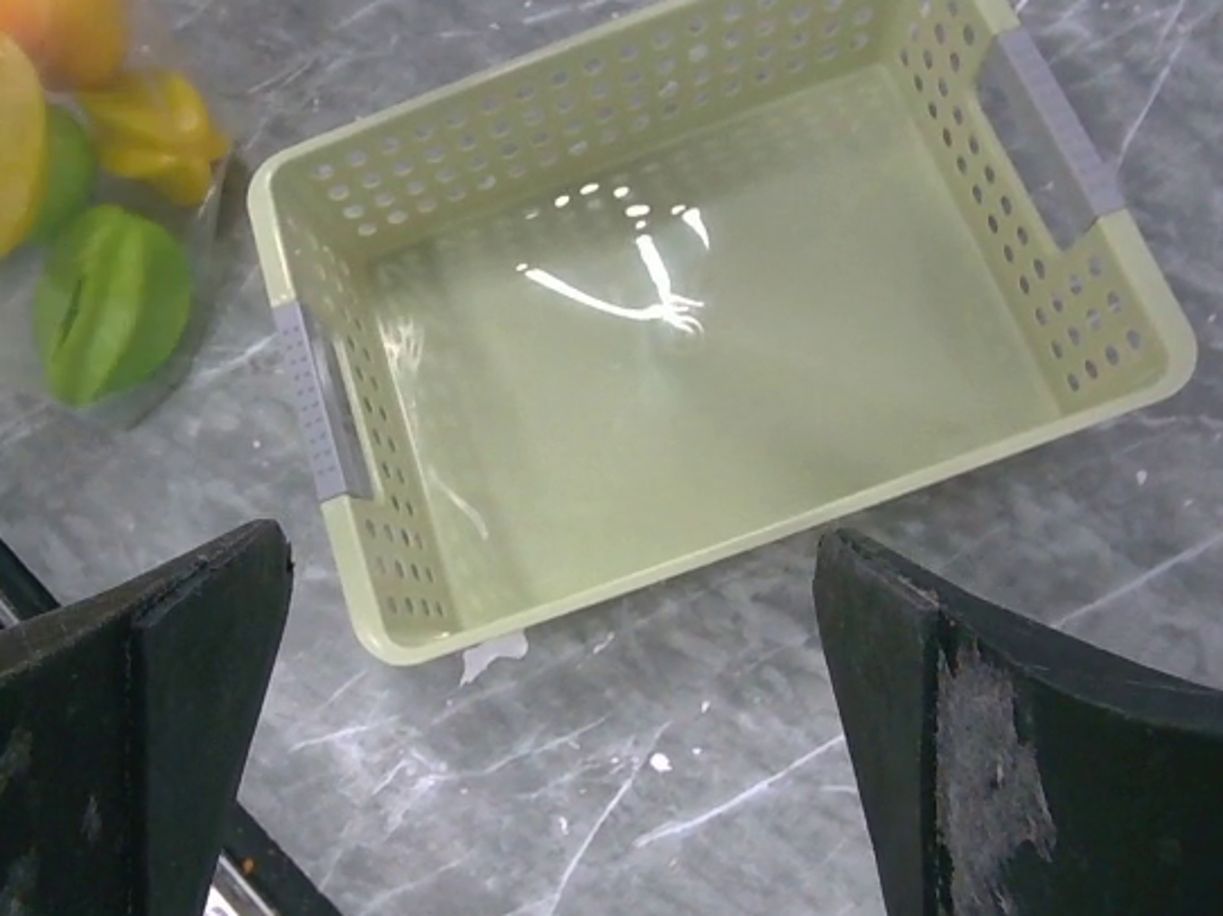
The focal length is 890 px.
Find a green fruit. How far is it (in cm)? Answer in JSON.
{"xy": [113, 294], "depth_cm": 38.6}
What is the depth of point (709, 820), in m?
0.35
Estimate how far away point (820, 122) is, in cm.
40.6
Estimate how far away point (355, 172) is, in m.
0.37
